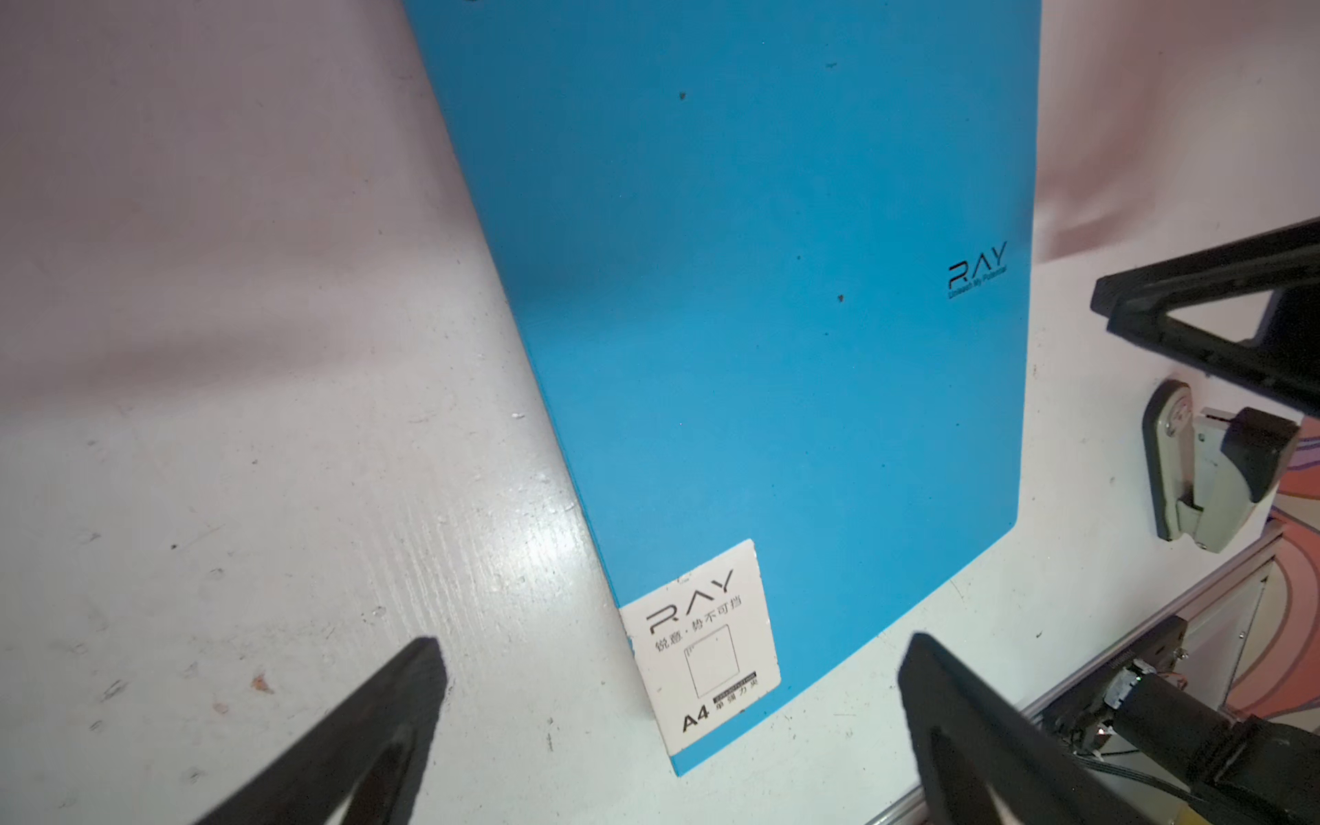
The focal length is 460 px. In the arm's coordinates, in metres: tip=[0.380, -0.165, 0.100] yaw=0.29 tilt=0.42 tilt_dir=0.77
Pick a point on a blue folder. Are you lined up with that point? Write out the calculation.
Blue folder: at (753, 179)
Spot straight below the gripper: (582, 518)
Error right in the picture: about 0.060 m
Error up in the picture: about 0.101 m
Picture right, in the arm's axes = (cos(yaw), sin(yaw)) = (cos(0.29), sin(0.29)) = (0.958, 0.286)
Picture up, in the arm's axes = (-sin(yaw), cos(yaw)) = (-0.286, 0.958)
Move = error right * picture right + error up * picture up = 0.060 * (0.958, 0.286) + 0.101 * (-0.286, 0.958) = (0.029, 0.114) m
Target = tip + move = (0.380, -0.165) + (0.029, 0.114) = (0.409, -0.051) m
Distance to move = sqrt(0.029^2 + 0.114^2) = 0.118 m
Lined up (within 0.02 m)? 0.118 >= 0.02, so no
